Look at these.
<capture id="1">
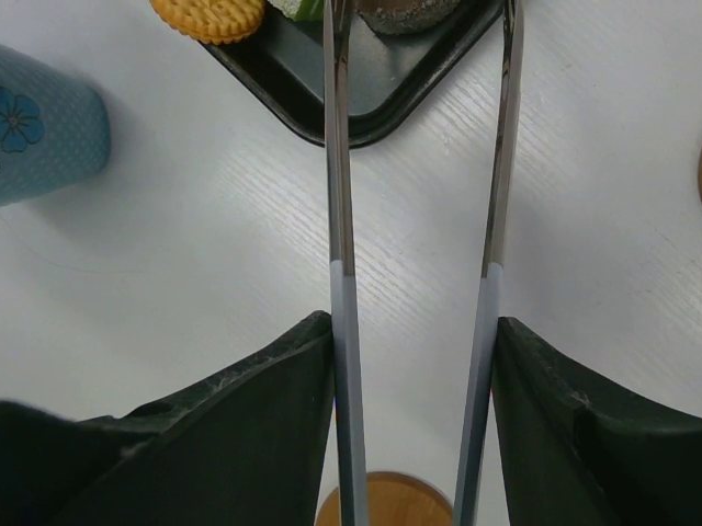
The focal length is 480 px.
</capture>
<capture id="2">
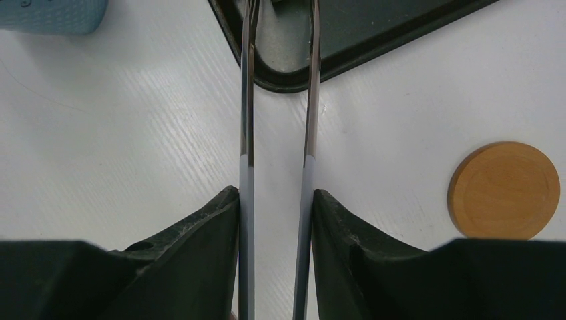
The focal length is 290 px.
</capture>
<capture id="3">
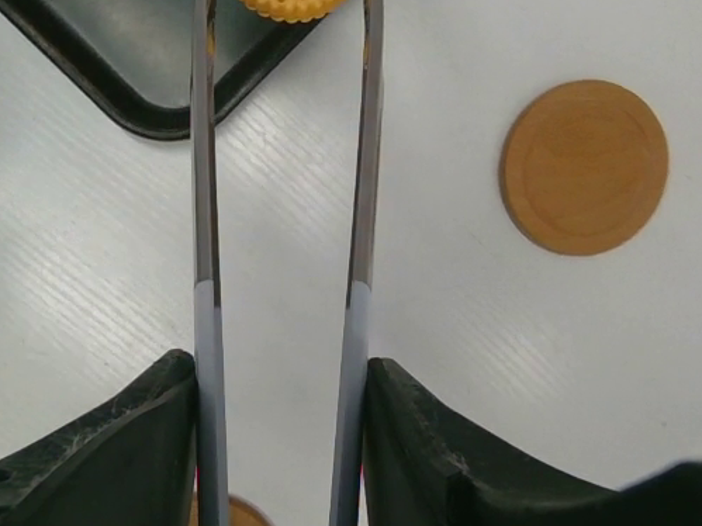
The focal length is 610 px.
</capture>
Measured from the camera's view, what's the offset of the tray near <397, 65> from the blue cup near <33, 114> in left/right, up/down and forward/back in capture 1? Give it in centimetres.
14.8 cm right, 3.4 cm up and 3.5 cm forward
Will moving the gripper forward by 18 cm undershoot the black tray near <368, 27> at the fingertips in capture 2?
No
